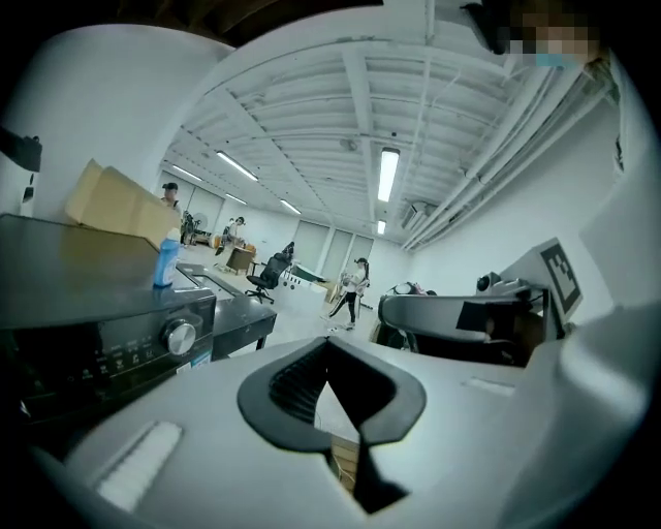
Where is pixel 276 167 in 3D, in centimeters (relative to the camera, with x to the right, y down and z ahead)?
(-112.8, -210.6, 305.3)

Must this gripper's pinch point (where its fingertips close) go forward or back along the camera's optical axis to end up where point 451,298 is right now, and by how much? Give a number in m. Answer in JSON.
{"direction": "back", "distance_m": 0.028}

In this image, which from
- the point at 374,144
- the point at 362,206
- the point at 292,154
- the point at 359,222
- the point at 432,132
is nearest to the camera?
the point at 432,132

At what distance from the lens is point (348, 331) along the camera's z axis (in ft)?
9.82

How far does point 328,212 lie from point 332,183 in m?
1.62

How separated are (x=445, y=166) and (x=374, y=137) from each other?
1052 millimetres

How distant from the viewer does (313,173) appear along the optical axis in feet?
9.65

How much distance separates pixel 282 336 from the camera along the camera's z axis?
2.15 meters

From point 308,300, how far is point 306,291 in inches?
7.15

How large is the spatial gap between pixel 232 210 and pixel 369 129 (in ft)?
16.70

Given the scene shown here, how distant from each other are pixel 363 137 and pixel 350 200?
7.607 ft

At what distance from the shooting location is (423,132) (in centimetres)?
122.0

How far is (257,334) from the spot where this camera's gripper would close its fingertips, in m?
0.86

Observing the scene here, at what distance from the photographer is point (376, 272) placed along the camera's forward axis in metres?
4.52

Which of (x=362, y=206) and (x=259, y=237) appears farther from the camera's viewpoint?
(x=259, y=237)

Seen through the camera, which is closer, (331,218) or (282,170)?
(282,170)

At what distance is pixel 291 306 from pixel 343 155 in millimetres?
3013

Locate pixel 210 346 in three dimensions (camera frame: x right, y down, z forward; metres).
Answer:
(-0.275, 0.198, 0.289)

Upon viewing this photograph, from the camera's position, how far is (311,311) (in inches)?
126.73

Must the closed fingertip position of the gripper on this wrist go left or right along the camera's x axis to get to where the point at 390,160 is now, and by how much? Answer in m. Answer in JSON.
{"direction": "right", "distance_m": 0.678}

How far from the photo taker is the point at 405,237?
4396 mm

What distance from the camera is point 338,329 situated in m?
2.98

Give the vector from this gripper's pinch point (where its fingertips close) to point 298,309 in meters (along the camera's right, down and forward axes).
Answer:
(-0.613, 0.947, 3.119)

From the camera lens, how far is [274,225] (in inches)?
189.07

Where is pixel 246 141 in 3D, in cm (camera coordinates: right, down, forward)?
(-146.8, -221.6, 221.3)

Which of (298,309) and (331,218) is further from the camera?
(331,218)

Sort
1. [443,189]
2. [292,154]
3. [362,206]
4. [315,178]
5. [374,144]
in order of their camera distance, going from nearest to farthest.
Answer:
[374,144]
[443,189]
[292,154]
[315,178]
[362,206]
